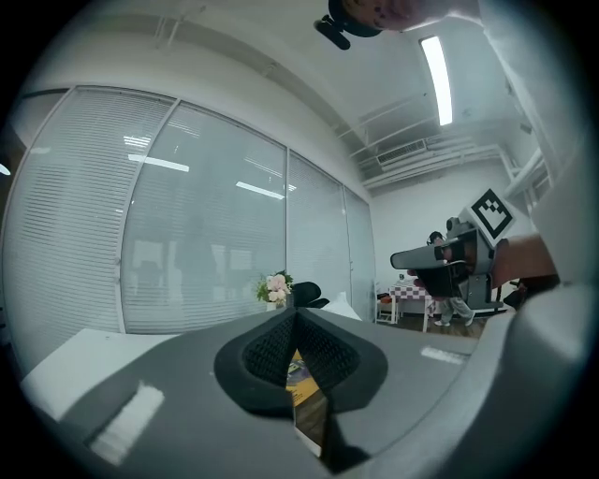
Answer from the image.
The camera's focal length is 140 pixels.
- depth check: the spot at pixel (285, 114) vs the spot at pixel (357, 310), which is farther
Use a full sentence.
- In this photo, of the spot at pixel (285, 114) and the spot at pixel (357, 310), the more distant one is the spot at pixel (357, 310).
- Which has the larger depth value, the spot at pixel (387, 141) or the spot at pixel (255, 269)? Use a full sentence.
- Measured from the camera, the farther of the spot at pixel (387, 141) and the spot at pixel (255, 269) is the spot at pixel (387, 141).
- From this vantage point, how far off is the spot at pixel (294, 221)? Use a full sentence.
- The photo places the spot at pixel (294, 221) at a depth of 1.23 m.
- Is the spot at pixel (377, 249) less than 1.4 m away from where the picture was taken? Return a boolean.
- False
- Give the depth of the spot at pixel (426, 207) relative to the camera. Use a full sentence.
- As far as I can tell, the spot at pixel (426, 207) is 2.06 m from the camera.
